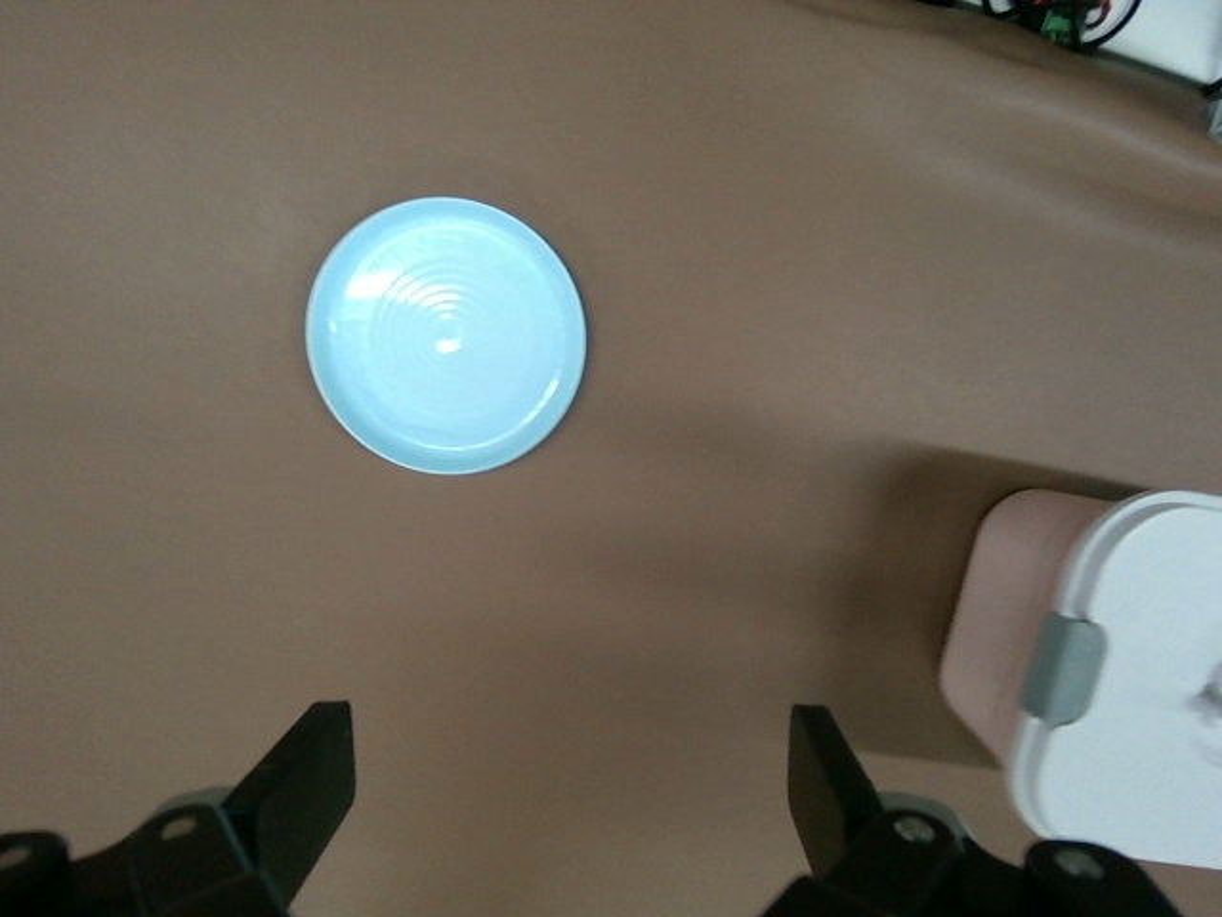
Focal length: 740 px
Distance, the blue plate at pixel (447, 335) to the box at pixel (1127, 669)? 48.2 cm
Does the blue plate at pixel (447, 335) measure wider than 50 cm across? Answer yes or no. no
